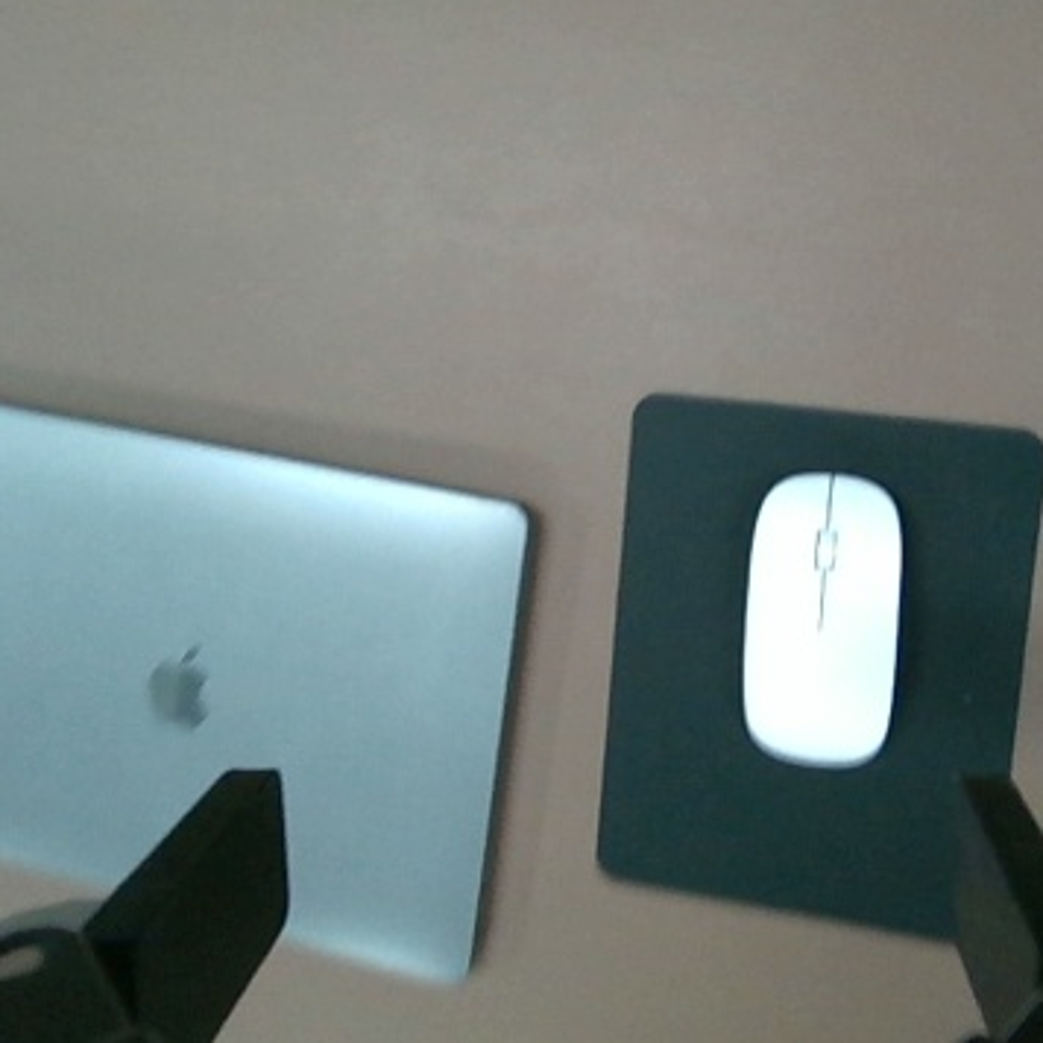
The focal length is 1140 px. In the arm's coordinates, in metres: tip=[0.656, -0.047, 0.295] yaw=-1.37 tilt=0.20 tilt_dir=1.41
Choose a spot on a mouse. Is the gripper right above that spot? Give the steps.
Mouse: pixel (827, 537)
Where the gripper would land: (798, 552)
Error right in the picture ≈ 0.011 m
Error up in the picture ≈ 0.006 m
Picture right, in the arm's axes = (cos(yaw), sin(yaw)) = (cos(-1.37), sin(-1.37)) = (0.199, -0.980)
Picture up, in the arm's axes = (-sin(yaw), cos(yaw)) = (0.980, 0.199)
Move = error right × picture right + error up × picture up = 0.011 × (0.199, -0.980) + 0.006 × (0.980, 0.199) = (0.008, -0.010) m
New position = tip + move = (0.656, -0.047) + (0.008, -0.010) = (0.664, -0.057) m
Distance to move = √(0.008² + (-0.010)²) = 0.013 m
Lined up (within 0.02 m)? 0.013 < 0.02, so yes
